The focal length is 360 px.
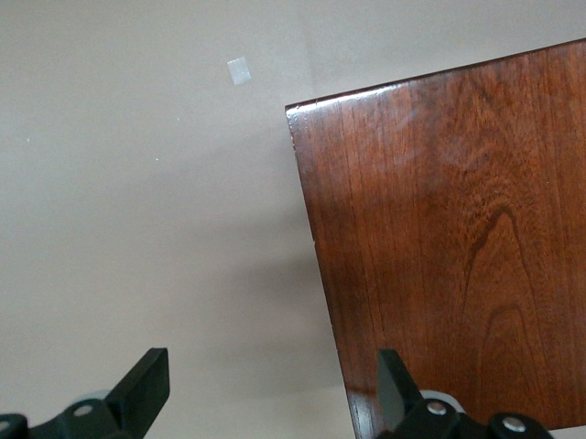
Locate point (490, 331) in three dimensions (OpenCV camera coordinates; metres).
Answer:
(0.173, 0.096, 0.313)

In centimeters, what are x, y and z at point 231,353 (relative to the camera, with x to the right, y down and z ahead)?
(-10.3, 20.7, 56.3)

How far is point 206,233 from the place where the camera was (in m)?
0.517

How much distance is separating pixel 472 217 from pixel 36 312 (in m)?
0.635

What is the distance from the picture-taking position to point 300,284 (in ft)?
1.742

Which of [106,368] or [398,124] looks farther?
[106,368]

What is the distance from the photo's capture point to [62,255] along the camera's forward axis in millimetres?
532

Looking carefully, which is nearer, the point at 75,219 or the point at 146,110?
the point at 146,110

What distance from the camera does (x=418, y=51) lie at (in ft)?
1.478

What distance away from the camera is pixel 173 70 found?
46.4 cm

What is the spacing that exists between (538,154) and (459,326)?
0.157 metres

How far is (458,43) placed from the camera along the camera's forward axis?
1.466ft

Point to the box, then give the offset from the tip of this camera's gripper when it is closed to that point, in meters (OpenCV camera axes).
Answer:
(458, 248), offset (0.146, -0.041, 0.131)

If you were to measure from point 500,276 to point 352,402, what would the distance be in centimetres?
17.8

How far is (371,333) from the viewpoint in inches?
12.45

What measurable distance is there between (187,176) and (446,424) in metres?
0.462

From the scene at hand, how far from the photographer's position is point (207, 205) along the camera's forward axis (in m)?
0.506

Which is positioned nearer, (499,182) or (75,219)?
(499,182)
